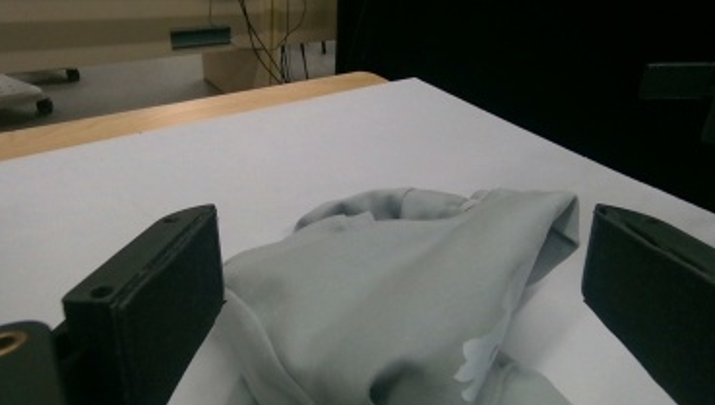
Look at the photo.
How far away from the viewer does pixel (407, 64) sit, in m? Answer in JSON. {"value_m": 1.104}
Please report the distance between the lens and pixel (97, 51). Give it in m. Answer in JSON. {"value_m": 1.277}
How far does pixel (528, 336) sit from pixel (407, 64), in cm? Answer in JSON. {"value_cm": 95.4}
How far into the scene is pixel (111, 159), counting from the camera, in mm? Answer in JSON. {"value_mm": 361}
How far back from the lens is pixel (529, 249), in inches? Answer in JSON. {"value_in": 7.3}
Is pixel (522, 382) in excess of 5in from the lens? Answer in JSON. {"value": true}
